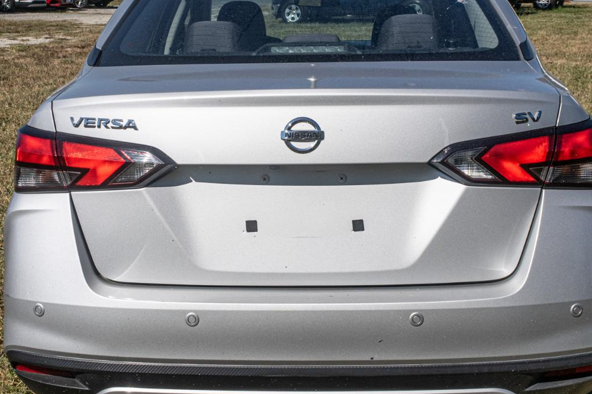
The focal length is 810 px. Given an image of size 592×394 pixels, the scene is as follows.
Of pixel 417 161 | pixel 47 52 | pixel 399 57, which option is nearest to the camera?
pixel 417 161

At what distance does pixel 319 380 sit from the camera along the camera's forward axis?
214 centimetres

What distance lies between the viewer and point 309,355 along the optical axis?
2.11 metres

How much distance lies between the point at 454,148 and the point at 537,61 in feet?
2.38

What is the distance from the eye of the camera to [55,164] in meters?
2.21

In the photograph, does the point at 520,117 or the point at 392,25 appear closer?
the point at 520,117

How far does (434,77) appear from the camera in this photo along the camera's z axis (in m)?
2.23

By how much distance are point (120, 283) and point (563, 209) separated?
47.6 inches

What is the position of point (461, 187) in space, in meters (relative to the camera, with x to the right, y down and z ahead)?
(0.43, -0.03, 2.10)

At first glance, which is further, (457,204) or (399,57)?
(399,57)

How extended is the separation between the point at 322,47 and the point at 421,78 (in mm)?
598

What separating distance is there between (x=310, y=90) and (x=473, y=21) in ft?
3.41

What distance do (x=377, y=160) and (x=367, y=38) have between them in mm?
1072

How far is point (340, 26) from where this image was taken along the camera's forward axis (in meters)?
3.02

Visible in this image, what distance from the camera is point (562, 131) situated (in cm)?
216

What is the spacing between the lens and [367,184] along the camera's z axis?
2.10 meters

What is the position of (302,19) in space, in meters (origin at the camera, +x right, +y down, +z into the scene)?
(0.02, -0.69, 3.09)

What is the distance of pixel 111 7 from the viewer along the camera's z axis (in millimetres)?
36012

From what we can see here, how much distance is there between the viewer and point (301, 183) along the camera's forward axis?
6.92 feet

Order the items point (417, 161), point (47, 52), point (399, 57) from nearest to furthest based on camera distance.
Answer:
1. point (417, 161)
2. point (399, 57)
3. point (47, 52)

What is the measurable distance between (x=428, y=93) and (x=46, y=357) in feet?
4.13

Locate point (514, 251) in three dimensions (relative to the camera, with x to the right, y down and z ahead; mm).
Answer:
(577, 144, 2141)
